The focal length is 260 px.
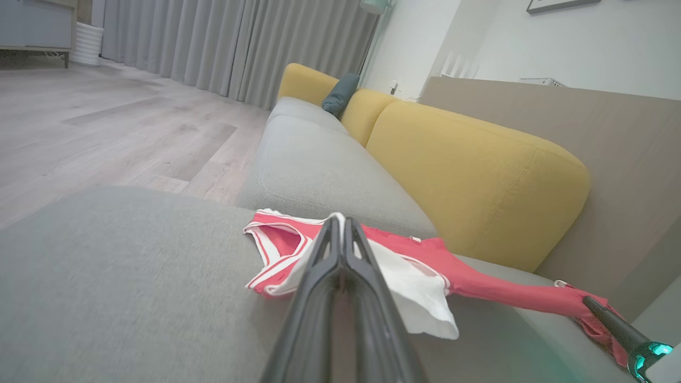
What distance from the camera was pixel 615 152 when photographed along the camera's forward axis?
68.7cm

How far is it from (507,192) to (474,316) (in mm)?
436

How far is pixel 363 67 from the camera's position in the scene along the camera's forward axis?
3.453 metres

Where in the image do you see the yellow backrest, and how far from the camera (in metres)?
(468,175), 0.787 metres

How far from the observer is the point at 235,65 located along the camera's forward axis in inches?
128.95

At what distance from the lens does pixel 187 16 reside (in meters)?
2.937

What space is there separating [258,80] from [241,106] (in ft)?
1.650

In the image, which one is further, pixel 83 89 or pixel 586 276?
pixel 83 89

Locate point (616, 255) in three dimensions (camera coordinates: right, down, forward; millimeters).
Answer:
(716, 135, 636)

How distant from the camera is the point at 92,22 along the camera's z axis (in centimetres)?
268.1

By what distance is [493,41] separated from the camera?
5.427 ft

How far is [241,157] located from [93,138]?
2.418 feet

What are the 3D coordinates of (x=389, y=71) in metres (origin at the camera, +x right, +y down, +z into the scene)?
(0.481, -1.307, 2.551)

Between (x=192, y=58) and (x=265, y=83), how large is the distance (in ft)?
2.936

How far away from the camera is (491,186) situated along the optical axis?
0.699m

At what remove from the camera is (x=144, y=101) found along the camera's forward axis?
6.650 feet

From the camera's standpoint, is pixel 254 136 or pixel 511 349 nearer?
pixel 511 349

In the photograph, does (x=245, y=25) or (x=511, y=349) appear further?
(x=245, y=25)
